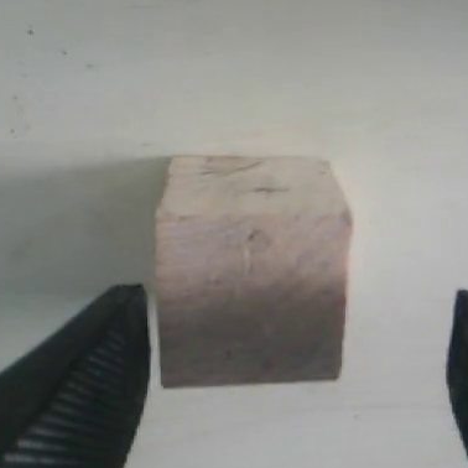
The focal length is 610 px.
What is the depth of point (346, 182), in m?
0.161
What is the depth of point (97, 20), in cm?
14.1
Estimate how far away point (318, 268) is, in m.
0.120
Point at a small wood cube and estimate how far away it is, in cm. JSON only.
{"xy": [254, 270], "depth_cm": 11.9}
